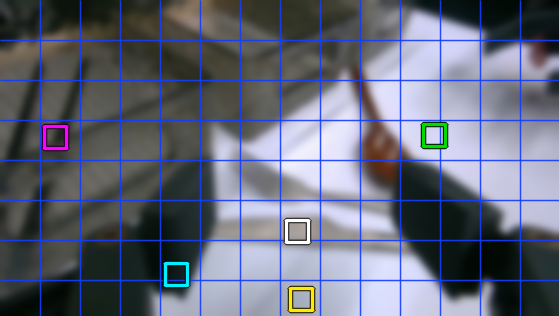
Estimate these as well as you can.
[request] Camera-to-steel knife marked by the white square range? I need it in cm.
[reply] ~18.8cm
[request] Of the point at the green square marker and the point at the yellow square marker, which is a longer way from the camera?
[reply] the point at the green square marker
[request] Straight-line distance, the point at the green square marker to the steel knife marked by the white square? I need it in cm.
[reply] ~17.6cm
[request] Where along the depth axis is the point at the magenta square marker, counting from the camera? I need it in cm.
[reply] ~22.3cm
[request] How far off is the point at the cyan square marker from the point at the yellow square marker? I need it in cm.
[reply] ~11.1cm
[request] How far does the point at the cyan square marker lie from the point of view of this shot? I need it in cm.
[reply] ~7.2cm
